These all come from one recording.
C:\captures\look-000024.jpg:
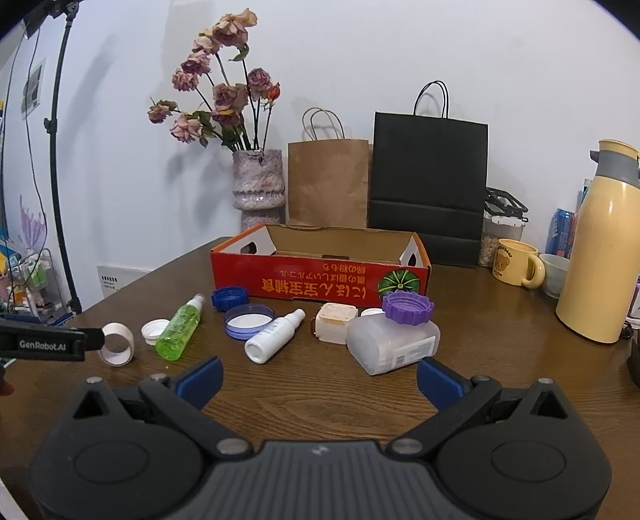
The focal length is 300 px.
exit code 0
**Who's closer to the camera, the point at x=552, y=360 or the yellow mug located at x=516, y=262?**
the point at x=552, y=360

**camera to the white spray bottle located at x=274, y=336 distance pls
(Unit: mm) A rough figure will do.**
312 mm

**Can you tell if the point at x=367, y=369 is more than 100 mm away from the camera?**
yep

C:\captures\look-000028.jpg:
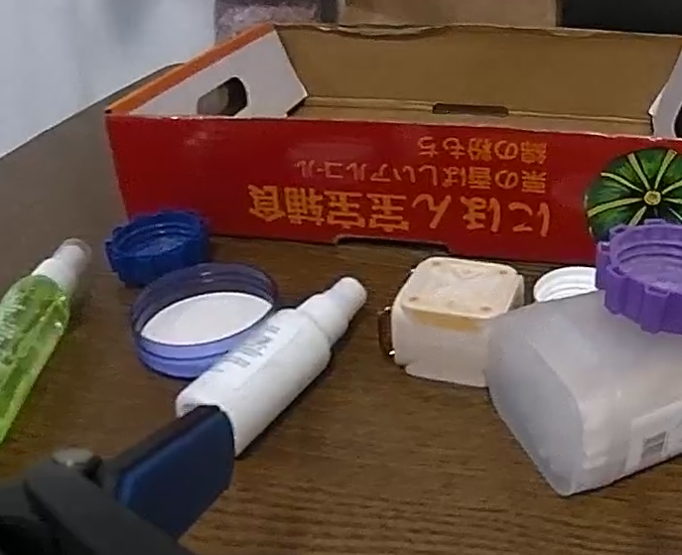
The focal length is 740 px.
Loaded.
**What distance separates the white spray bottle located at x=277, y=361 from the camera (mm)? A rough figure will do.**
263 mm

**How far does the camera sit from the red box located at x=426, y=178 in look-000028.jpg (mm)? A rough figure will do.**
344 mm

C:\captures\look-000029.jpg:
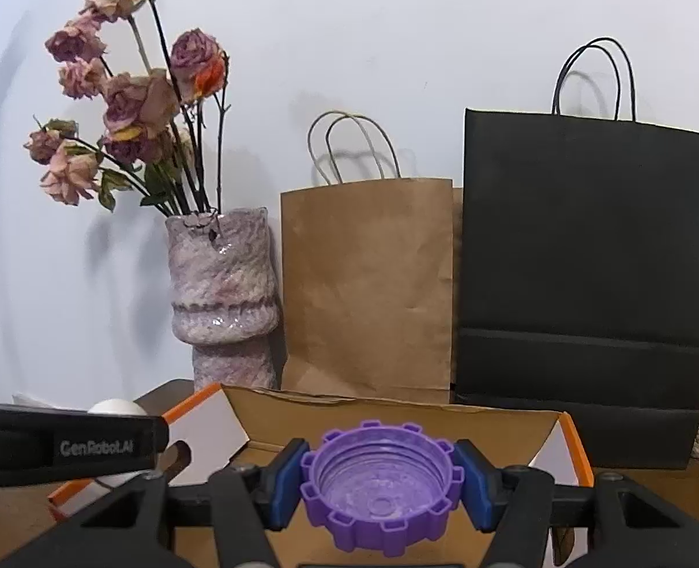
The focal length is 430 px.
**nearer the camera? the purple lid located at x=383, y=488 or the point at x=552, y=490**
the point at x=552, y=490

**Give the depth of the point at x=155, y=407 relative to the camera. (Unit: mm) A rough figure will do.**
516 mm

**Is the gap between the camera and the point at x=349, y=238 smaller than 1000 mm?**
yep

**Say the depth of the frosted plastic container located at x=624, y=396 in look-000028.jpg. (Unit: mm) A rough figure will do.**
205 mm

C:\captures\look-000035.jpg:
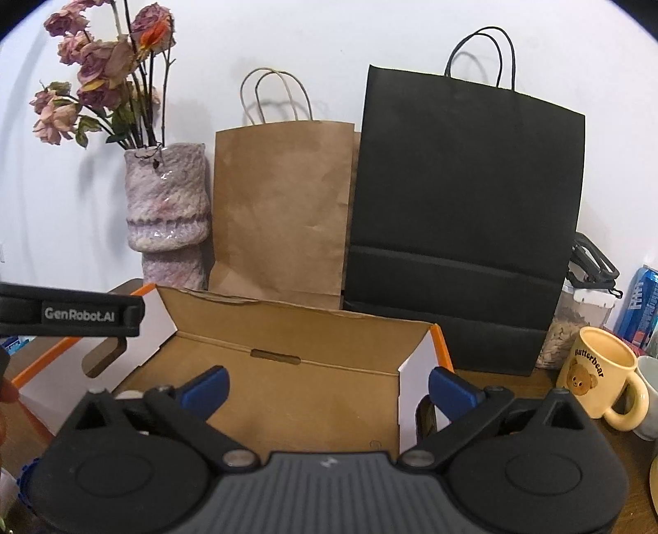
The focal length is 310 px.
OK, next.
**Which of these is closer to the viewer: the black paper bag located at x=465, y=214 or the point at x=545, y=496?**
the point at x=545, y=496

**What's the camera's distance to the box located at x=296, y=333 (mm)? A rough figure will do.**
323 mm

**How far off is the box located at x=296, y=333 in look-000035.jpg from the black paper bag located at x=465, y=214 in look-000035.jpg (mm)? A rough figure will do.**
216 mm

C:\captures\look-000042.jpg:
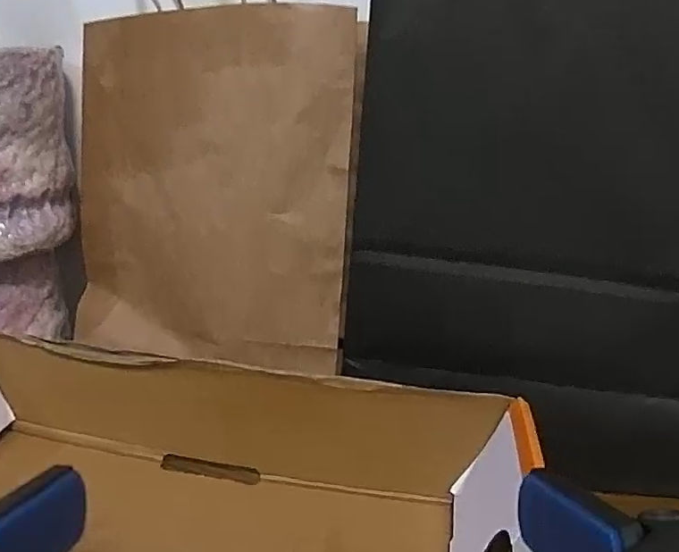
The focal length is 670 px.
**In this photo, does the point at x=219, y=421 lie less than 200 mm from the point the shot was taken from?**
nope

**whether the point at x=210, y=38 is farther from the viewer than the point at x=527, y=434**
yep

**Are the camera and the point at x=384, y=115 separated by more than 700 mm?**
nope

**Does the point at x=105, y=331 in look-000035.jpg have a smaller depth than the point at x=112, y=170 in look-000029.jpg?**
yep

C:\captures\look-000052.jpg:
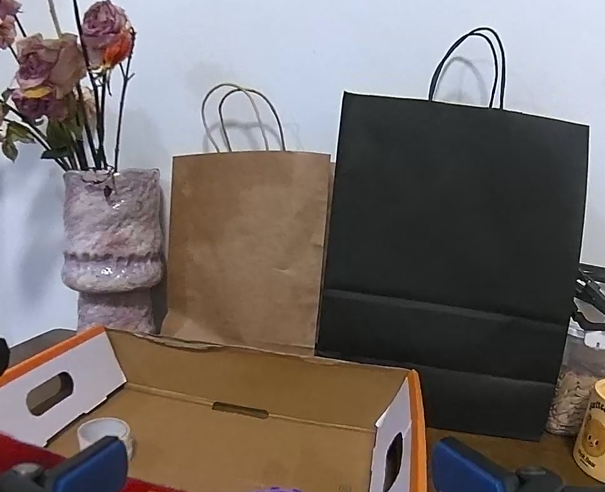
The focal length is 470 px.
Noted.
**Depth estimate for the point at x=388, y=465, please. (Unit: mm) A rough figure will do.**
319 mm

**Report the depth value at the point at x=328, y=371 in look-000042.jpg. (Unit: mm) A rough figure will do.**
421 mm

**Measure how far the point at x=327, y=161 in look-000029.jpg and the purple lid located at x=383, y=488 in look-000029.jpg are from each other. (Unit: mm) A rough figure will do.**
451 mm

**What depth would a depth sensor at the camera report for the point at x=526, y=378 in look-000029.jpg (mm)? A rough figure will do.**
357 mm

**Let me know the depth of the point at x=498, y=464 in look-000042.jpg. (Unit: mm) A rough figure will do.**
306 mm

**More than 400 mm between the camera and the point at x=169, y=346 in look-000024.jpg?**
nope

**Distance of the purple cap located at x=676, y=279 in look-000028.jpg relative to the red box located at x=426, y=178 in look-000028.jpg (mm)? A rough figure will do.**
154 mm

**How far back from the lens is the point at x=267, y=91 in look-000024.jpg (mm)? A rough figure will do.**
514 mm

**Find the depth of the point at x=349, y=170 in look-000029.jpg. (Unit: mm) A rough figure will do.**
509 mm

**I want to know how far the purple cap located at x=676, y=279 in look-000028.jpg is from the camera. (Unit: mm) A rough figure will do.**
212 mm

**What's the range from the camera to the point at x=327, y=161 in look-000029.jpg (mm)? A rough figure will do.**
516 mm

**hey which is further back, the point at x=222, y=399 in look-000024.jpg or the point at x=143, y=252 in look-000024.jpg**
the point at x=143, y=252 in look-000024.jpg

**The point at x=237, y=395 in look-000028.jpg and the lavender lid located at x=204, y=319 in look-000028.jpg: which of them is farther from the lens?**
the lavender lid located at x=204, y=319 in look-000028.jpg

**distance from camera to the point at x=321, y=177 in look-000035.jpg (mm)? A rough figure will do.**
348 mm

